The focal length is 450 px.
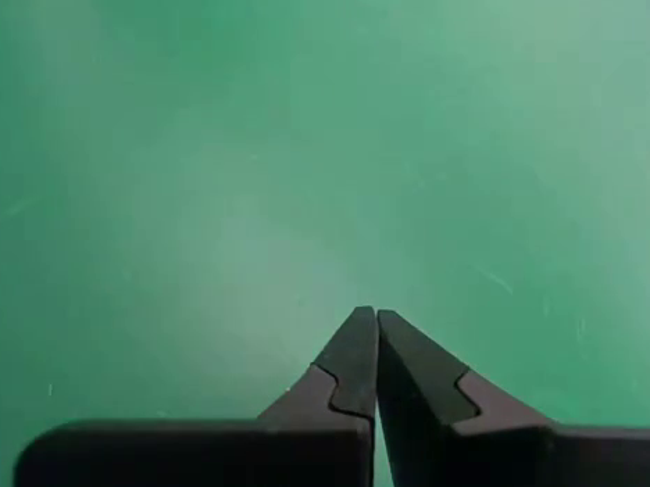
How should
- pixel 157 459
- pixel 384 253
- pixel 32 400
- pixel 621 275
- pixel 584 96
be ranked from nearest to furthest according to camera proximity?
pixel 157 459 < pixel 32 400 < pixel 384 253 < pixel 621 275 < pixel 584 96

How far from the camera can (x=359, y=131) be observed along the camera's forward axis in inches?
8.50

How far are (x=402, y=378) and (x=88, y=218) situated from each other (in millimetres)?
145

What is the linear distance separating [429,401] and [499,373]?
133 millimetres

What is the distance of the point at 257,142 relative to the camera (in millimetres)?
202

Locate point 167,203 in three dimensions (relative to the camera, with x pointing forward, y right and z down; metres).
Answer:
(0.181, -0.063, -0.016)

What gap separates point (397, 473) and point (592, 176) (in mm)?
216

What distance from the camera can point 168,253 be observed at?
173 mm

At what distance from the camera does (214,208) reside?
0.18 metres

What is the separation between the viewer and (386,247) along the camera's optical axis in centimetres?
19.3

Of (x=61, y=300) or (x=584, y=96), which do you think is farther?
(x=584, y=96)

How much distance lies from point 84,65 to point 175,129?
0.167ft

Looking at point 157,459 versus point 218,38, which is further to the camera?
point 218,38

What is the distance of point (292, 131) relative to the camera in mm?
208

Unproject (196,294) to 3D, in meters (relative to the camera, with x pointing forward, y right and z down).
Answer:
(0.169, -0.048, 0.019)

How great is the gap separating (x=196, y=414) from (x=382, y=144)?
0.464ft

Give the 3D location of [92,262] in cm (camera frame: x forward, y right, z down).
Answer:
(16.6, -8.5, 0.7)

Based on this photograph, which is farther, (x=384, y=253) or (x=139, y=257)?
(x=384, y=253)

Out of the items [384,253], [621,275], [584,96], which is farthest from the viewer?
[584,96]

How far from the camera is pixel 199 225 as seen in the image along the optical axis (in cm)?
18.0

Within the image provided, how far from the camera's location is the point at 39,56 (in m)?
0.20

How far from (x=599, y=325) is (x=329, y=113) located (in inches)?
6.24

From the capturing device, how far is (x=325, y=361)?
7.5 cm
